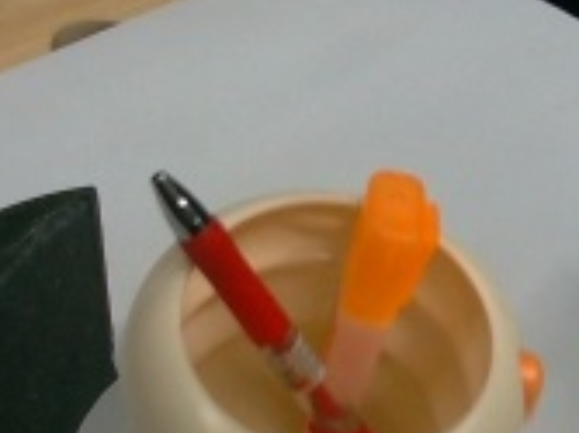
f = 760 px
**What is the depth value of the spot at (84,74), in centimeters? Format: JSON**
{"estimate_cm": 39.0}

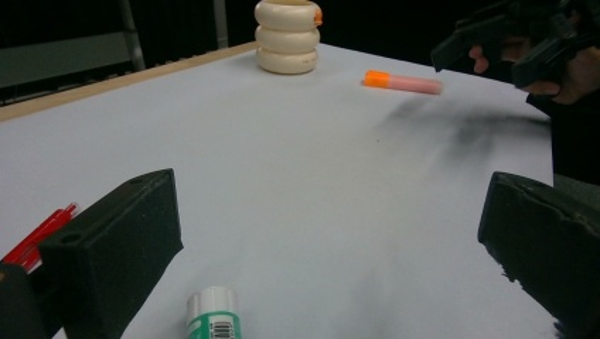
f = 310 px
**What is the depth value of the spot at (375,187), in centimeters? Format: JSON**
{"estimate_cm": 26.7}

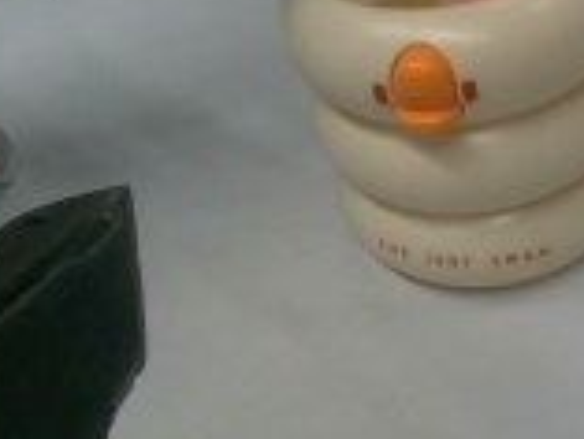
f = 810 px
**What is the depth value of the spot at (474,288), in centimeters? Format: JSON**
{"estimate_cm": 25.5}

